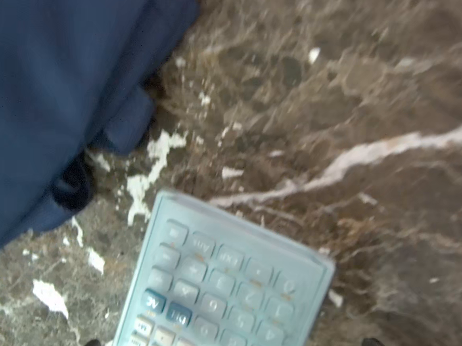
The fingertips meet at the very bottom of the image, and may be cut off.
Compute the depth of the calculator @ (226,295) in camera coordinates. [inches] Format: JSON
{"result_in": 4.5}
